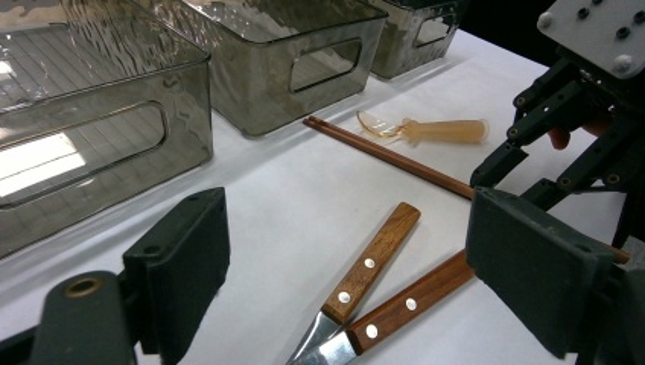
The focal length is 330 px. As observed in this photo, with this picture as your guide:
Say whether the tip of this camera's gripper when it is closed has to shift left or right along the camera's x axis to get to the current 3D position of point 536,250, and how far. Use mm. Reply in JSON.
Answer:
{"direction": "right", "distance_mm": 37}

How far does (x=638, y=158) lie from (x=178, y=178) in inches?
10.39

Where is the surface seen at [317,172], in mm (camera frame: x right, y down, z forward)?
(-4, -8, 243)

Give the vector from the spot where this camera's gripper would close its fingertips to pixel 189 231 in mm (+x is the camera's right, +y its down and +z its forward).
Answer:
(-39, 3, -42)

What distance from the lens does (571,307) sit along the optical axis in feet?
0.211

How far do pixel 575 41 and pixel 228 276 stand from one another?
216mm

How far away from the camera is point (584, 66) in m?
0.177

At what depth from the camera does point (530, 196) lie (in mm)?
210

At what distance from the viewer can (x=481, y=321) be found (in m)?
0.181

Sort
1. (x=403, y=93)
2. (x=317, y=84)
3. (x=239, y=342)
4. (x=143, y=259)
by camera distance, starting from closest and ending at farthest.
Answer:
1. (x=143, y=259)
2. (x=239, y=342)
3. (x=317, y=84)
4. (x=403, y=93)

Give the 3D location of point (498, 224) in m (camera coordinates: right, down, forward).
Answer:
(0.044, 0.010, 0.082)

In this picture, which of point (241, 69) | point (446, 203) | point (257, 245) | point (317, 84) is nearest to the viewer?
point (257, 245)

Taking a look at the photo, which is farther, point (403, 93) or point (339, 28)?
point (403, 93)

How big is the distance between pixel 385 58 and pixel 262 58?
0.182 m

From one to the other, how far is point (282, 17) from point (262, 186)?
249 millimetres

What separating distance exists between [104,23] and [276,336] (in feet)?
0.914

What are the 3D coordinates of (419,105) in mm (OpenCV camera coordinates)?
(99, -80, 340)

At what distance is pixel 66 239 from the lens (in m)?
0.173

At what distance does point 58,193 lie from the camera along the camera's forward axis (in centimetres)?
16.0

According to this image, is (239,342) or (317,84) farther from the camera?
(317,84)

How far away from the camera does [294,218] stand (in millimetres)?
210

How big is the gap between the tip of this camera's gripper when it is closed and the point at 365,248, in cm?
8.5

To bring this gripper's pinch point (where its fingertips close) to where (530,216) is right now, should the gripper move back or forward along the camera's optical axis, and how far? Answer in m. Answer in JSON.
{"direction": "back", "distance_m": 0.038}

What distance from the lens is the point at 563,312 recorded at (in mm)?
66

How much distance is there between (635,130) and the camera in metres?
0.173

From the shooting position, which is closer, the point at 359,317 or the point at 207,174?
the point at 359,317

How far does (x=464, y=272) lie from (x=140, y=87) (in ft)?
0.654
